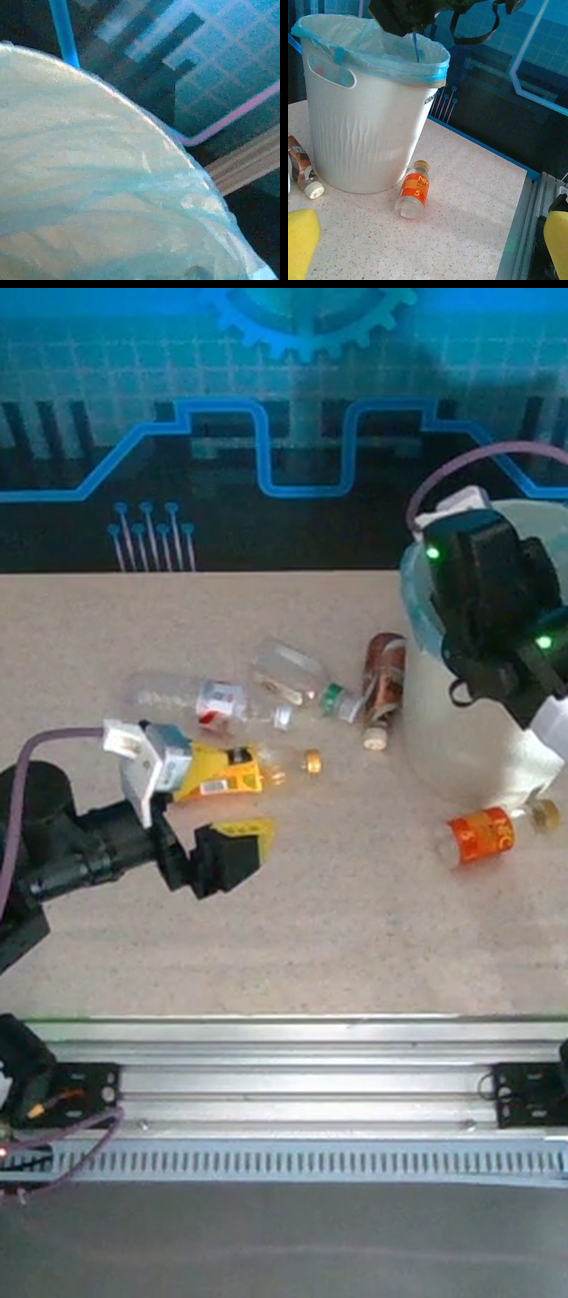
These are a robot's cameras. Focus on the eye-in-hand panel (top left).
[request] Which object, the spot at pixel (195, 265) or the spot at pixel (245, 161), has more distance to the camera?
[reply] The spot at pixel (245, 161)
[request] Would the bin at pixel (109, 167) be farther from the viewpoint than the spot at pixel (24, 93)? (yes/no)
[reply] Yes
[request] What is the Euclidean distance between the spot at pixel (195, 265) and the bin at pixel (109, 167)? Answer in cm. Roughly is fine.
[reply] Roughly 9 centimetres
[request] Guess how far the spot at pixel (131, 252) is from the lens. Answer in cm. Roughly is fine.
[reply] Roughly 30 centimetres
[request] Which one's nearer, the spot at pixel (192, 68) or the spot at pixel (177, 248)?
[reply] The spot at pixel (177, 248)
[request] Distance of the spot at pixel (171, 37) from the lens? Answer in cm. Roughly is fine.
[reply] Roughly 47 centimetres
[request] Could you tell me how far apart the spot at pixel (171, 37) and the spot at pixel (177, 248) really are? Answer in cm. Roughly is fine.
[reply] Roughly 27 centimetres
